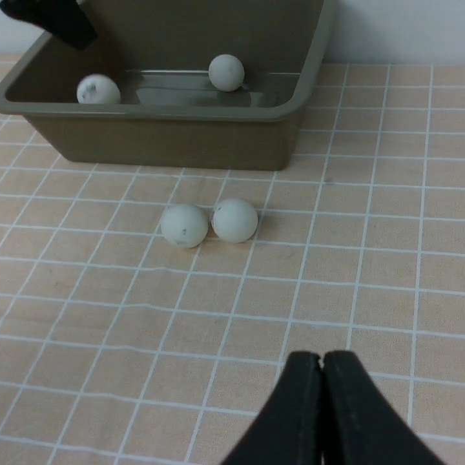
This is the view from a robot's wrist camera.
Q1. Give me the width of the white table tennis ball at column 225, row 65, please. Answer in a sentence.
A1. The span of the white table tennis ball at column 225, row 65 from edge to edge is 3.9 cm.

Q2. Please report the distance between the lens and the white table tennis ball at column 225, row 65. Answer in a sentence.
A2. From the viewpoint of this photo, the white table tennis ball at column 225, row 65 is 64.8 cm away.

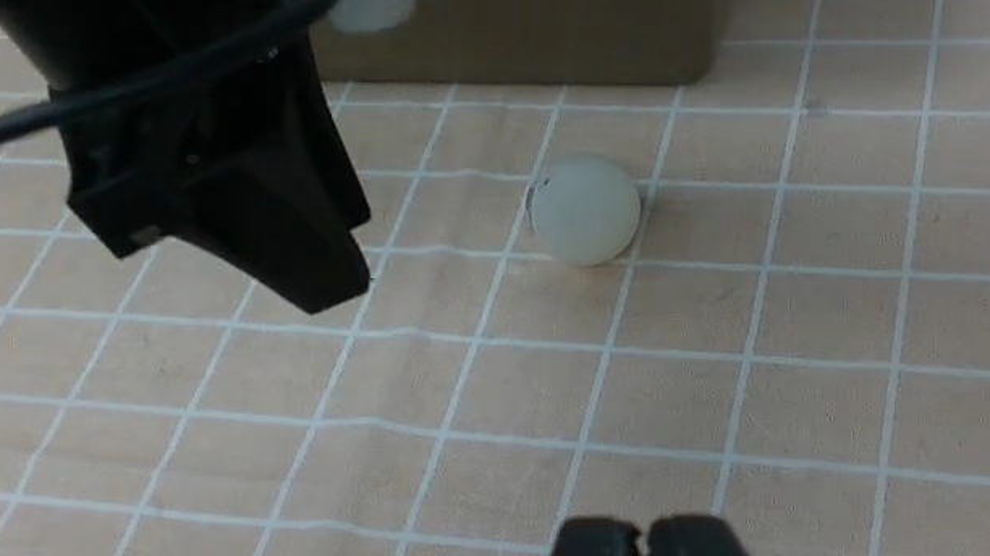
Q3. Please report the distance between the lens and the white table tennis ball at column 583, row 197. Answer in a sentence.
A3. From the viewpoint of this photo, the white table tennis ball at column 583, row 197 is 50.1 cm away.

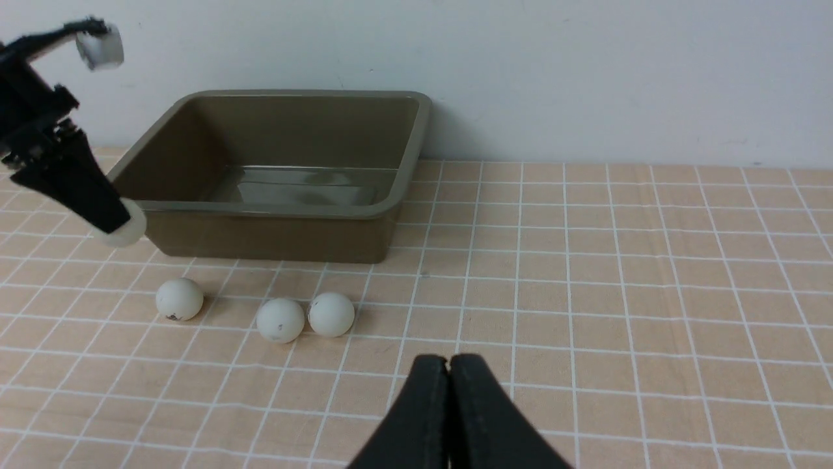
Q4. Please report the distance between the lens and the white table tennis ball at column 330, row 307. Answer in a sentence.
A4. From the viewpoint of this photo, the white table tennis ball at column 330, row 307 is 50.5 cm away.

